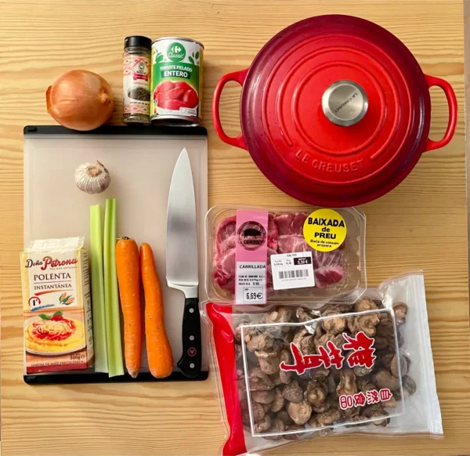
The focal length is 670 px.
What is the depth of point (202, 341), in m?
1.001
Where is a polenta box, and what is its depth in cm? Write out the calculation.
Position in the image: (56, 306)
Endpoints: (55, 239), (58, 369)
Apparent size = √((58 - 55)² + (369 - 239)²) = 130 px
True size ≈ 18.2 cm
Depth = focal length · true size / apparent size = 670 · 18.2 / 130 = 93.8 cm
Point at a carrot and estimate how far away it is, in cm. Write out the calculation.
Position in the image: (130, 302)
Endpoints: (125, 237), (135, 377)
Apparent size = √((135 - 125)² + (377 - 237)²) = 140 px
True size ≈ 20.3 cm
Depth = focal length · true size / apparent size = 670 · 20.3 / 140 = 97.2 cm
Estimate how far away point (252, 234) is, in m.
0.987
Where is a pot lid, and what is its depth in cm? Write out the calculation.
Position in the image: (334, 110)
Endpoints: (289, 27), (381, 193)
Apparent size = √((381 - 289)² + (193 - 27)²) = 190 px
True size ≈ 25.1 cm
Depth = focal length · true size / apparent size = 670 · 25.1 / 190 = 88.5 cm
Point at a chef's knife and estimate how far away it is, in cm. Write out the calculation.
Position in the image: (185, 260)
Endpoints: (182, 150), (191, 378)
Apparent size = √((191 - 182)² + (378 - 150)²) = 228 px
True size ≈ 33.7 cm
Depth = focal length · true size / apparent size = 670 · 33.7 / 228 = 99.0 cm
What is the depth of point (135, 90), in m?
0.953
